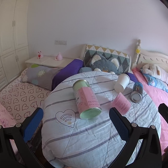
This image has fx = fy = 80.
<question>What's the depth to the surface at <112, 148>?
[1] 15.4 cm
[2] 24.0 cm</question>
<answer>1</answer>
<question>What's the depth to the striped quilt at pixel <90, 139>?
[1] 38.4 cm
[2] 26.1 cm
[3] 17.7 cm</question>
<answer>3</answer>
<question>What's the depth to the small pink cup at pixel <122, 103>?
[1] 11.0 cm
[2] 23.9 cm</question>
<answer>2</answer>
